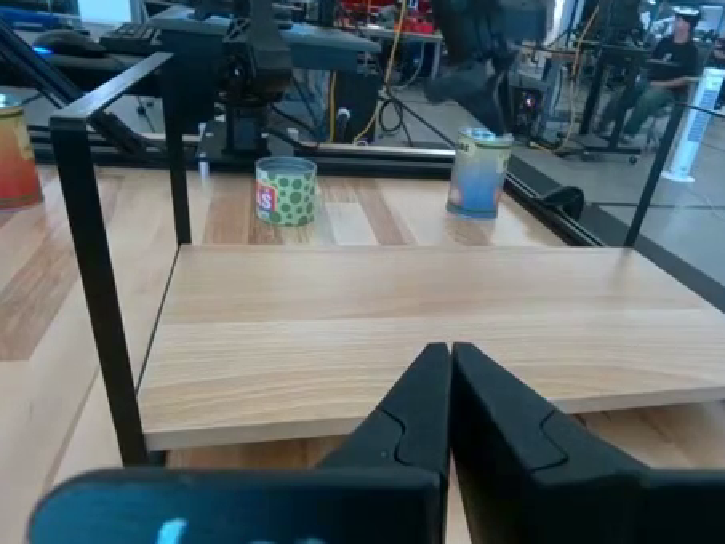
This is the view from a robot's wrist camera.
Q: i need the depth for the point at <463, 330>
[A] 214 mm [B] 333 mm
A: B
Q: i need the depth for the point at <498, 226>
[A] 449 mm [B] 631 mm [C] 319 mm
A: B
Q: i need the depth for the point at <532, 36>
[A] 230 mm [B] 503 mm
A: B
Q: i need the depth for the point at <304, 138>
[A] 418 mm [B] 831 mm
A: B
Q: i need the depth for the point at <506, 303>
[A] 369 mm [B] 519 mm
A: A
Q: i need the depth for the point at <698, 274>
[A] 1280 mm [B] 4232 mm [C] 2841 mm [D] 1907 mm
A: C
